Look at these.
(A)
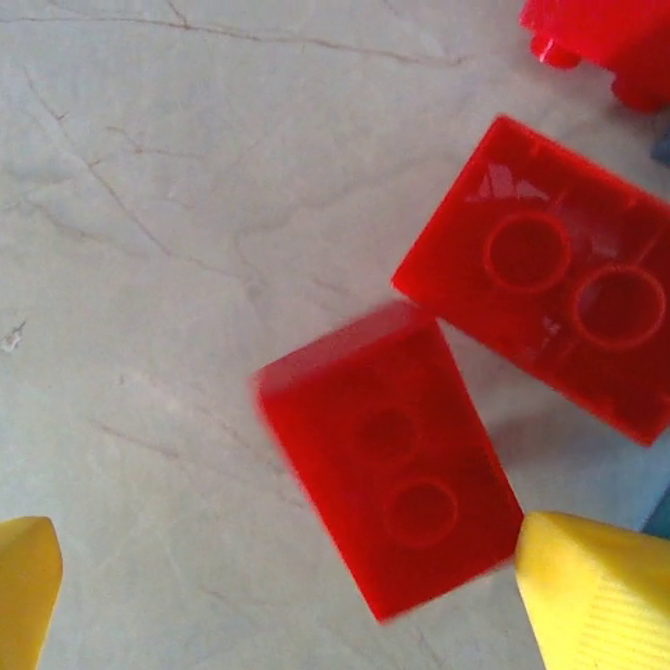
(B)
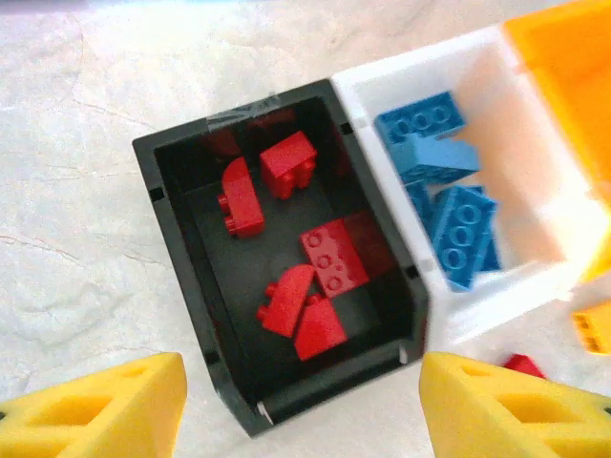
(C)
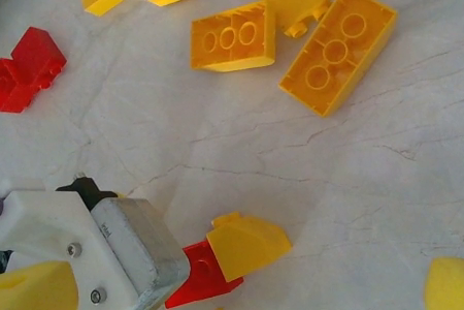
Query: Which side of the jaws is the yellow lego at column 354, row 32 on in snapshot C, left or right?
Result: right
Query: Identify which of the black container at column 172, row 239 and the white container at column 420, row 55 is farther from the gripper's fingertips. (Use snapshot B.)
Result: the white container
